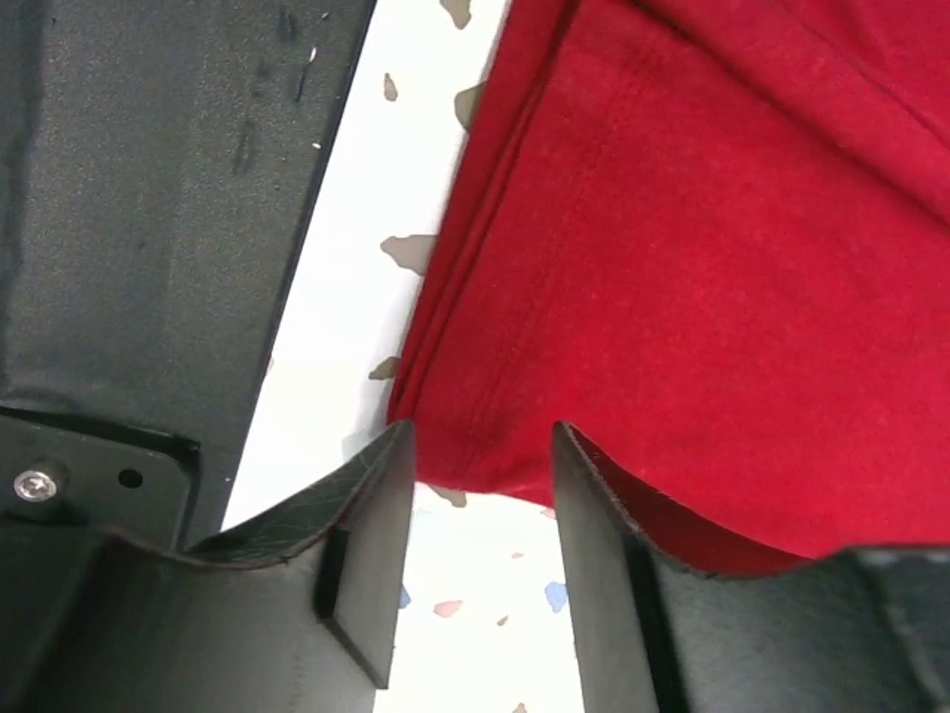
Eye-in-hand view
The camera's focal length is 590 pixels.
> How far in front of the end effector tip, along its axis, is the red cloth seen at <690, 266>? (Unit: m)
0.050
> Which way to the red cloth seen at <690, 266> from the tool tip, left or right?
right
